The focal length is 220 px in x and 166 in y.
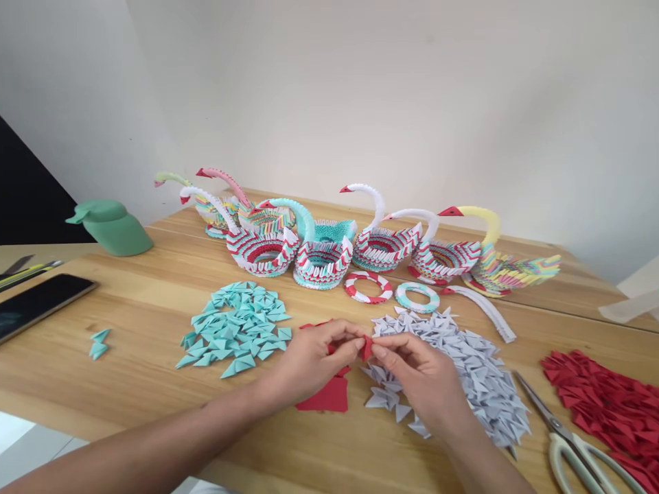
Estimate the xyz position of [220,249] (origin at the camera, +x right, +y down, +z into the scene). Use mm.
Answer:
(-254, 9, 494)

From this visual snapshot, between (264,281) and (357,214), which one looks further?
(357,214)

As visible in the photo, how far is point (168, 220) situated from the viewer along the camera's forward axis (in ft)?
1.873

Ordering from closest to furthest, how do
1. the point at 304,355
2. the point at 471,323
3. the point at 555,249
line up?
1. the point at 304,355
2. the point at 471,323
3. the point at 555,249

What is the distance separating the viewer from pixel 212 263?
1.480 feet

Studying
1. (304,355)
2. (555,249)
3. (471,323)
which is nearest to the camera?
(304,355)

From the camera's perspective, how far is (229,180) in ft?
1.468

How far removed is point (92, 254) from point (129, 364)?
0.337 m

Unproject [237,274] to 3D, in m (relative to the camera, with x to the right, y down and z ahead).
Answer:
(-0.186, 0.073, 0.430)

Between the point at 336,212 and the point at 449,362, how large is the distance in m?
0.623

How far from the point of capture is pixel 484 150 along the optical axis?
1.902 ft

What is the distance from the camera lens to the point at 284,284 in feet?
1.395

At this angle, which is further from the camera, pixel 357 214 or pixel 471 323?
pixel 357 214

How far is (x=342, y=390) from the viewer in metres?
0.278

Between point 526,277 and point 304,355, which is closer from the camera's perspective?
point 304,355

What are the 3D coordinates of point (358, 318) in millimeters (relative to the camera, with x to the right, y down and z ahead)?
(50, 164, 376)

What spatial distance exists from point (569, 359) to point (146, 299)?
718 millimetres

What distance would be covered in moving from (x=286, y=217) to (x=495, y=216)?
0.399m

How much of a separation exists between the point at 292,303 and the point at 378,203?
0.936 ft

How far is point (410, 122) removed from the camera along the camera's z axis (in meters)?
0.559

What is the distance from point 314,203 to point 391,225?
0.269 metres

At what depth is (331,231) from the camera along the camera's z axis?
534 millimetres

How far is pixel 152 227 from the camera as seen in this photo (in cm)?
54.0
